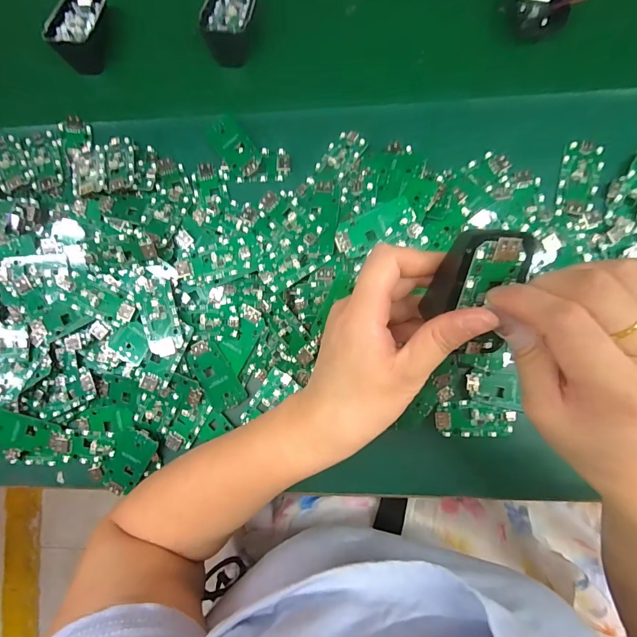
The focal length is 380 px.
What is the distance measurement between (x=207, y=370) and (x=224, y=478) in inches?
4.38

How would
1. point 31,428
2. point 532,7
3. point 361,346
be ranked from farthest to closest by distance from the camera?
point 532,7 → point 31,428 → point 361,346

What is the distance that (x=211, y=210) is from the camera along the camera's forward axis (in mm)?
324

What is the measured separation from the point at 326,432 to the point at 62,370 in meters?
0.26

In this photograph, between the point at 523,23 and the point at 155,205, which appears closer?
the point at 155,205

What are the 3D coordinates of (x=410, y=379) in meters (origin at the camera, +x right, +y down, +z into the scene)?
(0.047, 0.032, 0.201)

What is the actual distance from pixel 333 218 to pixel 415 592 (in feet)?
0.83

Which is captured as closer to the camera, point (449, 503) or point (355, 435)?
point (355, 435)

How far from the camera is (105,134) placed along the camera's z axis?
0.35m

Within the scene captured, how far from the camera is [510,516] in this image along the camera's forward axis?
14.78 inches

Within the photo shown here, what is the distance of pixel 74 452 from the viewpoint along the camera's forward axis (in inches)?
12.55

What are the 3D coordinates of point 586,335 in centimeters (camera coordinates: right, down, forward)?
(10.8, 0.7, 16.5)

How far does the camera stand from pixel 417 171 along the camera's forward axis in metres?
0.32

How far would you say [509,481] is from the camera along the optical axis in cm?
32.9

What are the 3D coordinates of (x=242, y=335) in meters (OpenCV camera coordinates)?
(-0.067, 0.015, 0.320)

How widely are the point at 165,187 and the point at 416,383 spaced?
0.921 feet

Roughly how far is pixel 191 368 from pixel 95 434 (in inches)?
4.32

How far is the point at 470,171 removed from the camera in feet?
1.14

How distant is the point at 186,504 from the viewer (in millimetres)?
239

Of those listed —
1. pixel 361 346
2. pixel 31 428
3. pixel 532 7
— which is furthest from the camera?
pixel 532 7

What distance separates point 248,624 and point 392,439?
0.596 ft

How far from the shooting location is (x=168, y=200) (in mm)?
329

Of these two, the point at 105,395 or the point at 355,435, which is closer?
the point at 355,435
